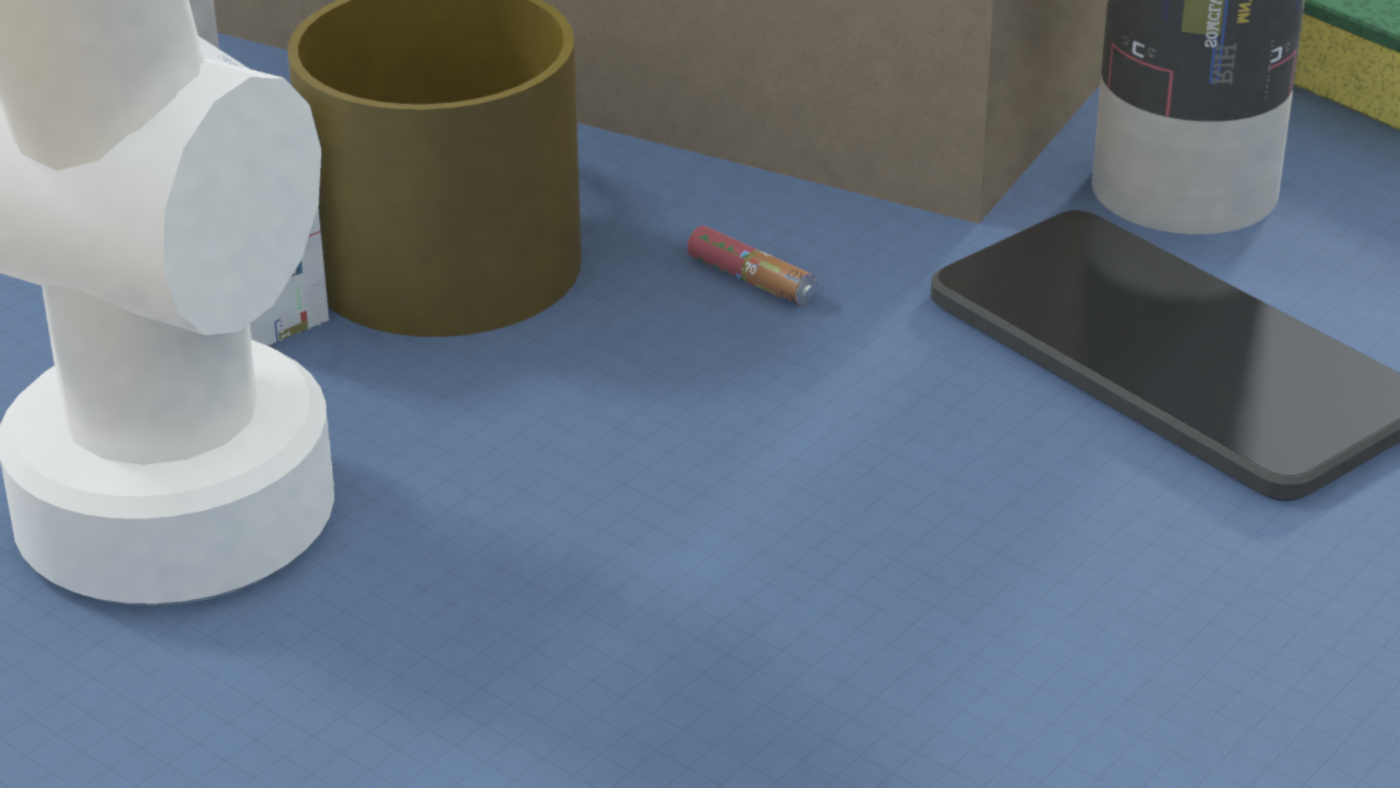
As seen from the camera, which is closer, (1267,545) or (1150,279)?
(1267,545)

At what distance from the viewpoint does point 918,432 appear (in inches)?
29.91

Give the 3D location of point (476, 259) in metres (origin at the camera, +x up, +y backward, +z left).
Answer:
(0.039, -0.790, 0.065)

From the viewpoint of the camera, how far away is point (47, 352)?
31.34 inches

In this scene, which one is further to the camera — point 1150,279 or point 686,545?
point 1150,279

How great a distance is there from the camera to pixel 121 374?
0.67 metres

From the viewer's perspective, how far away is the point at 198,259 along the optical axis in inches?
25.34

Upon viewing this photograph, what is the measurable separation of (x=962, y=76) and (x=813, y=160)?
6.6 cm

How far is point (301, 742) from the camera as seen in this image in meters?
0.65

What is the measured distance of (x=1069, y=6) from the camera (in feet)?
2.89

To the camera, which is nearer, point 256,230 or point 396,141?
point 256,230

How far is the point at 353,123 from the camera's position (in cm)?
76.7

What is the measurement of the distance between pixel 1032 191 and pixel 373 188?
0.734 ft

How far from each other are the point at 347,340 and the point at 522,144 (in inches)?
3.18

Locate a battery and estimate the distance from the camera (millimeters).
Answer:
(752,265), 819 millimeters

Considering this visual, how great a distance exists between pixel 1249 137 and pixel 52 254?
14.86 inches

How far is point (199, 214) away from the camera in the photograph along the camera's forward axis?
25.16 inches

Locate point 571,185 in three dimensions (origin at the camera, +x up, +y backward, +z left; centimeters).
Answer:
(6.3, -80.8, 3.9)
